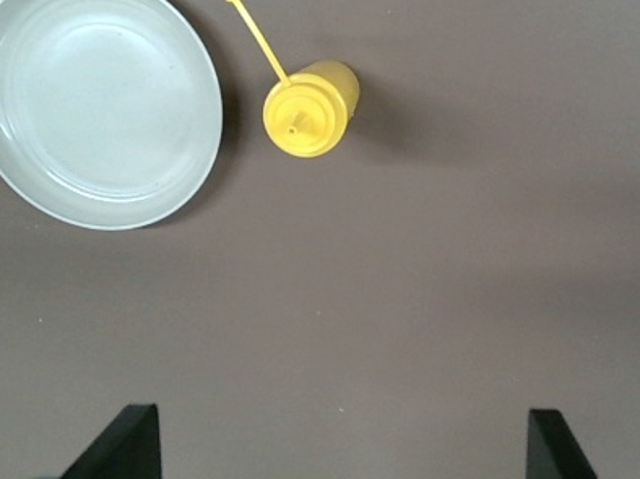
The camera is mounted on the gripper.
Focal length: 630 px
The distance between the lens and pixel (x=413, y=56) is 46 cm.
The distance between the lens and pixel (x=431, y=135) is 48 cm.
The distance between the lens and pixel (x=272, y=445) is 60 cm.
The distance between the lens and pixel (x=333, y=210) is 51 cm.
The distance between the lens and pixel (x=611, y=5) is 43 cm.
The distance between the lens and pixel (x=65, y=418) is 62 cm.
